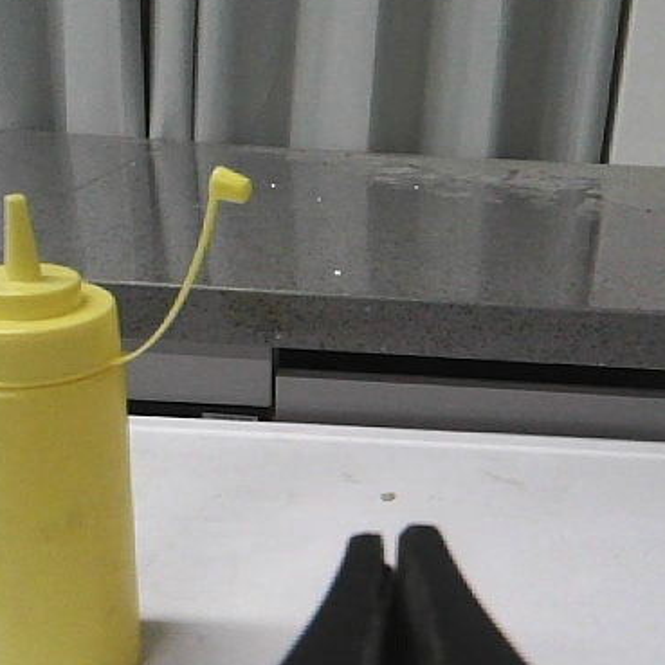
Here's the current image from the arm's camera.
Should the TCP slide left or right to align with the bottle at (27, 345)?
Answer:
Left
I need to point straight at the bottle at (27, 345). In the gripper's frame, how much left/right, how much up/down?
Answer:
124 millimeters left and 29 millimeters down
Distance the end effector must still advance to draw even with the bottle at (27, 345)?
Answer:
178 millimeters
